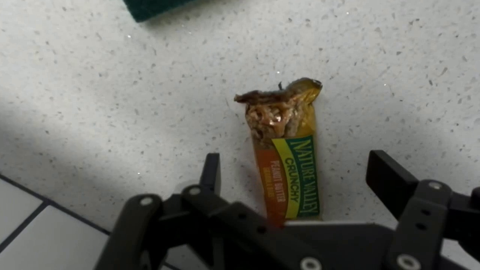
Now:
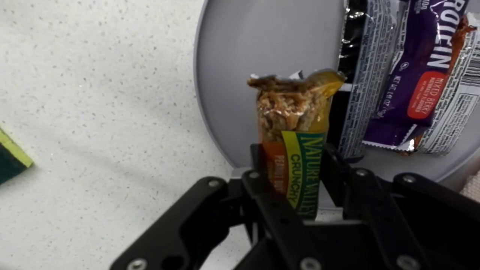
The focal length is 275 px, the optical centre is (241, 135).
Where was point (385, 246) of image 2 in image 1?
on the gripper
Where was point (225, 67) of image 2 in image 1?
out of view
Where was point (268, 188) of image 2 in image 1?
on the gripper
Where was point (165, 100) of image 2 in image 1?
out of view
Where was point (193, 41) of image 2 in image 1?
out of view
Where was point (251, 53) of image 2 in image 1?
out of view
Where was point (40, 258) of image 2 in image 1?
hidden
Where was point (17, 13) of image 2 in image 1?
out of view
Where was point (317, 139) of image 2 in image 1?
moved
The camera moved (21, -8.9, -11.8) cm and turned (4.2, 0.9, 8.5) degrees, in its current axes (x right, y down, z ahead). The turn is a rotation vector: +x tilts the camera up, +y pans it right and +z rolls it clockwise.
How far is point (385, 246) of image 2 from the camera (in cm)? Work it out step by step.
Match in image 1: it moves with the camera, so can't triangulate
Depth by eye: about 7.6 cm
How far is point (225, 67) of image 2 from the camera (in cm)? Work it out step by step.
Match in image 1: out of view, so can't triangulate
Depth by eye: about 23.0 cm
